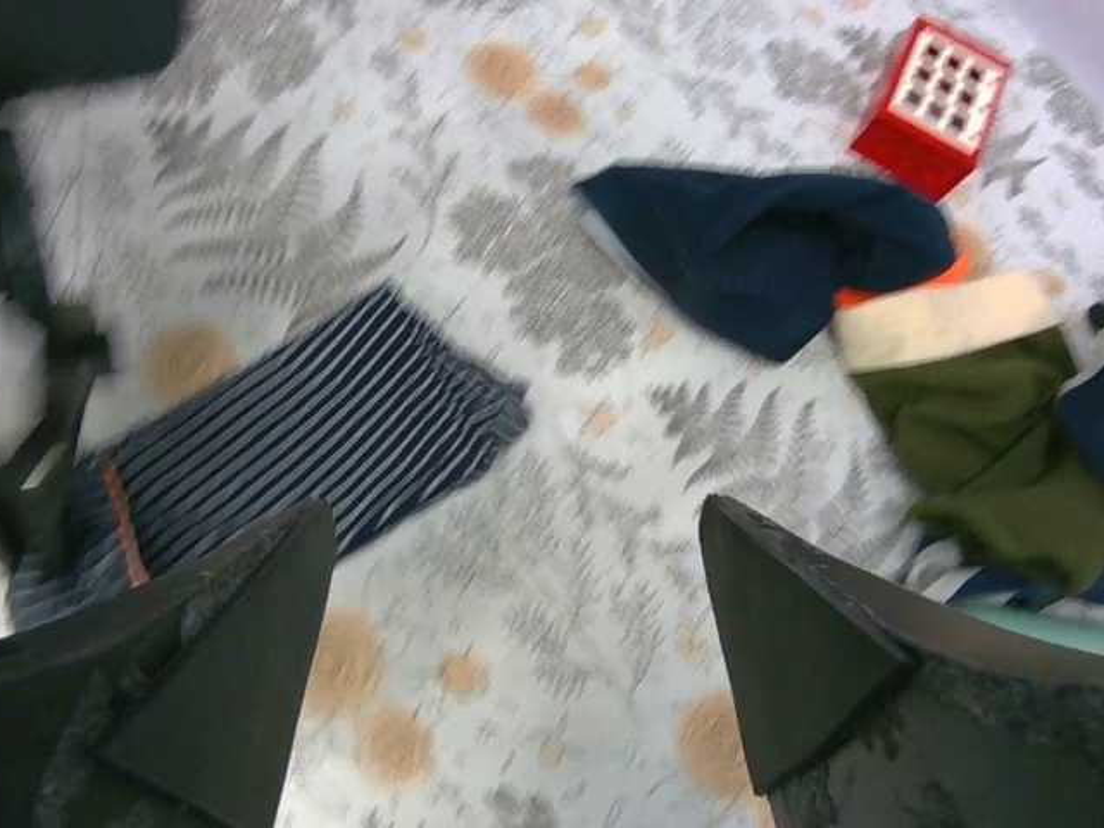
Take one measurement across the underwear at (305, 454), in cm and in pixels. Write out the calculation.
Physical size ≈ 20.8 cm
Edges: (15, 623), (469, 360)
Size in the image = sqrt((469 - 15)^2 + (623 - 360)^2) = 525 px
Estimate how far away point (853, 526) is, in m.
0.362
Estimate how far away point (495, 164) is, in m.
0.398
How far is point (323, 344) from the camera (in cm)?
34.7
